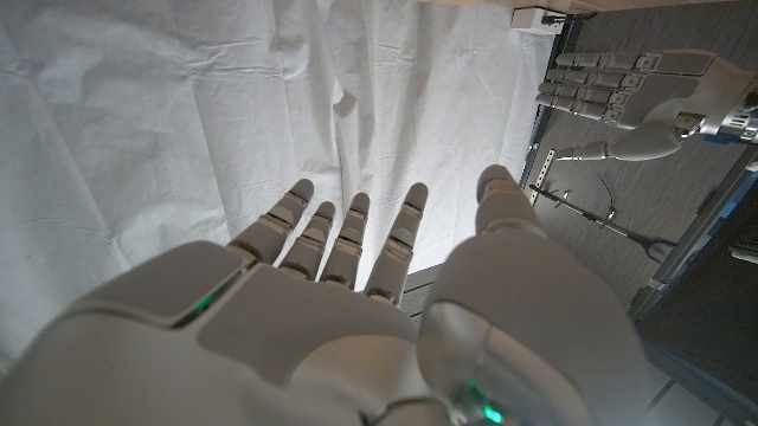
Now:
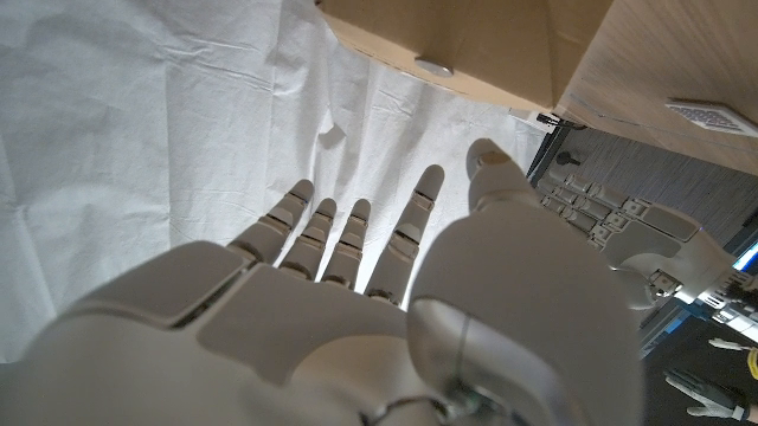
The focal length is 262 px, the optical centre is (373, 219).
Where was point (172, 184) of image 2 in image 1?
[221, 187]
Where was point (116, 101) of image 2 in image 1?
[160, 125]
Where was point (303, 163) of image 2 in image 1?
[325, 137]
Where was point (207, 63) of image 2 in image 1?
[224, 66]
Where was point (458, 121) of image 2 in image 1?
[461, 52]
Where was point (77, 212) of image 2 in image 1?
[155, 232]
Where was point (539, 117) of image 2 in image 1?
[544, 20]
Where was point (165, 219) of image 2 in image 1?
[222, 221]
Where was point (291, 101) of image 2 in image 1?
[301, 80]
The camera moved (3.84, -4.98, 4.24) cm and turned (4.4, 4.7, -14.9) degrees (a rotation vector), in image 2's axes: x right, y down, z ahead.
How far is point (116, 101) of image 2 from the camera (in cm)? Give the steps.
Match in image 1: (160, 125)
Lens distortion: small, but non-square pixels can throw off triangulation
Estimated depth: about 45.6 cm
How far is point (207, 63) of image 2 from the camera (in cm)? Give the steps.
Match in image 1: (224, 66)
Lens distortion: small, but non-square pixels can throw off triangulation
Estimated depth: about 47.3 cm
